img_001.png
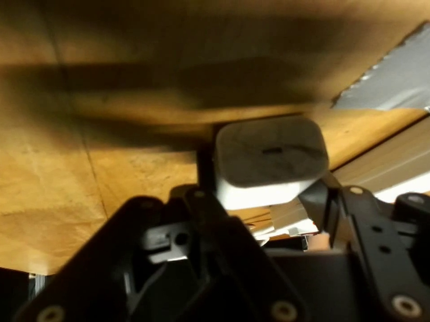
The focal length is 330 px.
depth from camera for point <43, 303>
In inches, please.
3 inches
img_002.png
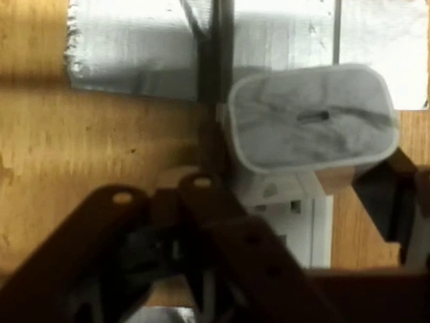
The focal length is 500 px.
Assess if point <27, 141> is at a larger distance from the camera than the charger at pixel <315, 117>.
yes
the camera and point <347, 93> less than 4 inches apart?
no
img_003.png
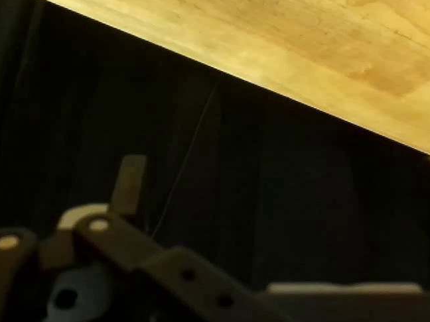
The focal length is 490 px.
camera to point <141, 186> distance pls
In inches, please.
5 inches
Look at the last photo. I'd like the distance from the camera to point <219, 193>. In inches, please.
24 inches
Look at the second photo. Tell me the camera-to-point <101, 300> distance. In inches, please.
4 inches
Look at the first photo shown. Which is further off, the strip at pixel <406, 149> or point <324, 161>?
the strip at pixel <406, 149>
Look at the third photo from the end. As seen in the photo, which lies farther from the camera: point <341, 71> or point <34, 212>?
point <34, 212>
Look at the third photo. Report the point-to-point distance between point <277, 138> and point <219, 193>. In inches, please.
5 inches
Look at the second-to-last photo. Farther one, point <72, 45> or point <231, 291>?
point <72, 45>
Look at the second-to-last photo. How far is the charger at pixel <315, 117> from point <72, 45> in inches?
5 inches
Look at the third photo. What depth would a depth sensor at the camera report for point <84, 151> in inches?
21 inches
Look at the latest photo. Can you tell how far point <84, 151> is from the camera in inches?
21 inches
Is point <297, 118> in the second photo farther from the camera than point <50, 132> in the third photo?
no
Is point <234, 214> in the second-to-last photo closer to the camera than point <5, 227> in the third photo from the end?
yes
